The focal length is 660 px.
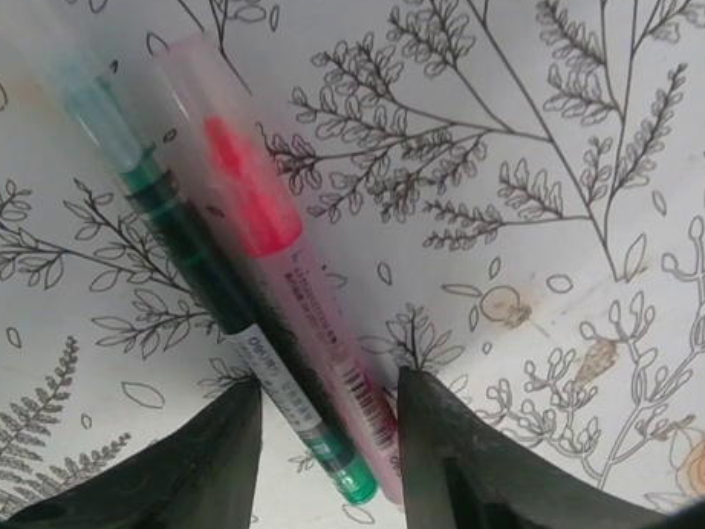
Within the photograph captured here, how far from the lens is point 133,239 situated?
0.420 feet

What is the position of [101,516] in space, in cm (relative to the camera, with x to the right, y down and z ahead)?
(-2.6, 2.6, 6.5)

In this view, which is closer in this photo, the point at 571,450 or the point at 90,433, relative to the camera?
the point at 90,433

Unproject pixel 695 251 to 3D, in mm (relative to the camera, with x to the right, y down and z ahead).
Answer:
(76, -3, 147)

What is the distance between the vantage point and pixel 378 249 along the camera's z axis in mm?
136

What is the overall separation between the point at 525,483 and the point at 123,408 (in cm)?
9.9

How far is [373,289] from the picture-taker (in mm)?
140

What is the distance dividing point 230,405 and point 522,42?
83 millimetres

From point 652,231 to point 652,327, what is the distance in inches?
1.03

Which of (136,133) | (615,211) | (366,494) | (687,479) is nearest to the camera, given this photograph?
(136,133)

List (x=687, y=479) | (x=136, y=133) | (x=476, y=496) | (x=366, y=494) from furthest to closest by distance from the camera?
(x=687, y=479), (x=366, y=494), (x=136, y=133), (x=476, y=496)

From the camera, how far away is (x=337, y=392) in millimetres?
145

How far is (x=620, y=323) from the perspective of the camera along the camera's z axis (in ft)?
0.504

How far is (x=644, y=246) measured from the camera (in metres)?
0.145

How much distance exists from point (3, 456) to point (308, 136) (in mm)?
103

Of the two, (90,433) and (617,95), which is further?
(90,433)

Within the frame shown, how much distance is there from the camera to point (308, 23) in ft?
0.376

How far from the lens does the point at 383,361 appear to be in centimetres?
15.0

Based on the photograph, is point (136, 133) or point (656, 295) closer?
point (136, 133)

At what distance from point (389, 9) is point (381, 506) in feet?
0.399

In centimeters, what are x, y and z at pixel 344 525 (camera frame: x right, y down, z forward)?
(-0.2, 7.0, 17.3)

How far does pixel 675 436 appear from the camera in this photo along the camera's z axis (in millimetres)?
174
